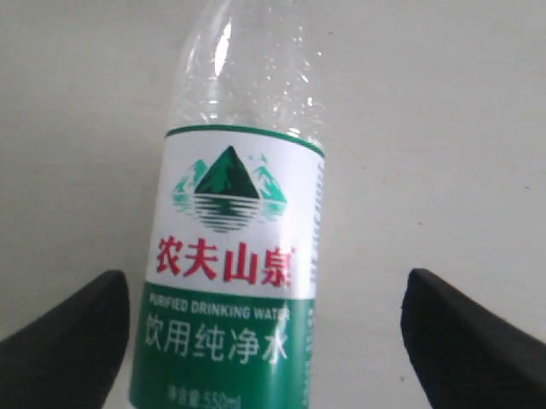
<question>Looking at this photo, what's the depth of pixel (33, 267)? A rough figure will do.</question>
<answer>18 cm</answer>
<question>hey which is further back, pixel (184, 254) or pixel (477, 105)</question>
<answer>Pixel (477, 105)</answer>
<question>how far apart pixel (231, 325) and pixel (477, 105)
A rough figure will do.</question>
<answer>17 cm</answer>
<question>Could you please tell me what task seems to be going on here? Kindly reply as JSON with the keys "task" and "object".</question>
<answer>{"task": "probably approaching an object to pick it up", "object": "clear plastic water bottle"}</answer>
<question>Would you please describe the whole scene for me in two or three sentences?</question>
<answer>A clear plastic bottle with a green and white label is on a plain, greyish surface. The label has a green mountain design, red Chinese characters and the words "PURIFIED DRINKING WATER". Two dark, blurry shapes, likely the gripper's fingers, come into view from the left and right edges.</answer>
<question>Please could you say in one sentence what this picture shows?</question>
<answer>The picture shows a clear plastic water bottle with a green and white label on a plain greyish surface, with what look like two dark gripper fingers at the sides.</answer>
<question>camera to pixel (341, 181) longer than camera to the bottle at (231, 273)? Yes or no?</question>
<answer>Yes</answer>
